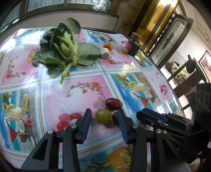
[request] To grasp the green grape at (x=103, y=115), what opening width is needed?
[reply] 2.5 cm
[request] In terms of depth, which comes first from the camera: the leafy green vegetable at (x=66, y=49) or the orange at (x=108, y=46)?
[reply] the leafy green vegetable
